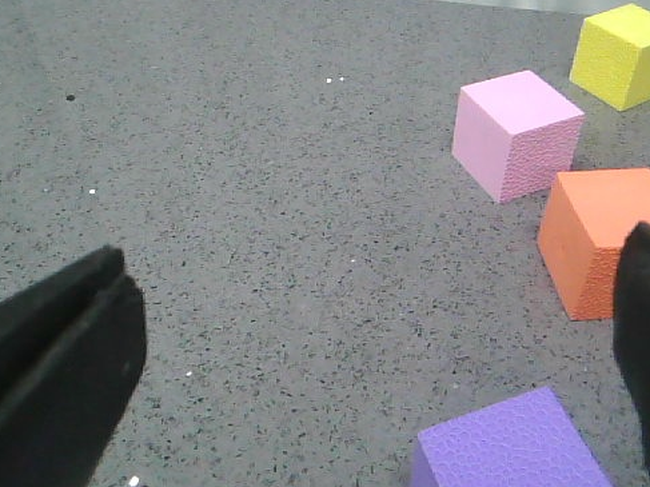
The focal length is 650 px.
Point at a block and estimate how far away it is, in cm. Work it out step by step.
Position in the image: (517, 132)
Edges: (470, 173), (553, 90)
Size in the image = √((553 − 470)² + (173 − 90)²) = 117 px
True size ≈ 8.1 cm
Distance = focal length × true size ÷ size in the image = 650 × 8.1 ÷ 117 = 45.0 cm
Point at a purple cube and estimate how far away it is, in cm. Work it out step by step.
Position in the image: (513, 455)
Edges: (417, 448), (587, 448)
Size in the image = 587 − 417 = 170 px
True size ≈ 6.5 cm
Distance = focal length × true size ÷ size in the image = 650 × 6.5 ÷ 170 = 24.9 cm
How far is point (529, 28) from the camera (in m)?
0.665
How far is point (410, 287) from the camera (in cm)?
38.6
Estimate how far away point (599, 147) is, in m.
0.510
